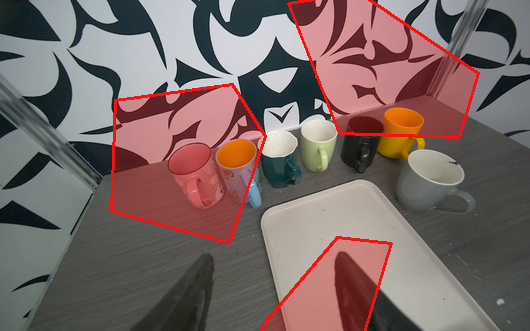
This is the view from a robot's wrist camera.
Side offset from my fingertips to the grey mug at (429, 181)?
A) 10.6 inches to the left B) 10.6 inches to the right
B

